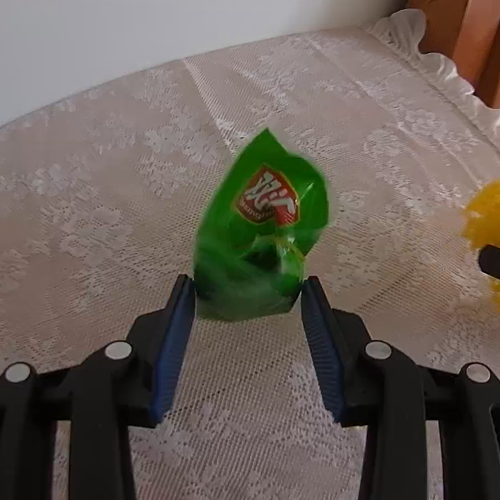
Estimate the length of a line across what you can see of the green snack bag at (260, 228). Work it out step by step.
Real size ≈ 6.8 cm
Edges: (224, 321), (291, 152)
Apparent size = √((291 − 224)² + (321 − 152)²) = 182 px
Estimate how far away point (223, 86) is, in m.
0.308
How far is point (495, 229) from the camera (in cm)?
17.6
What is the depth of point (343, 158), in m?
0.268
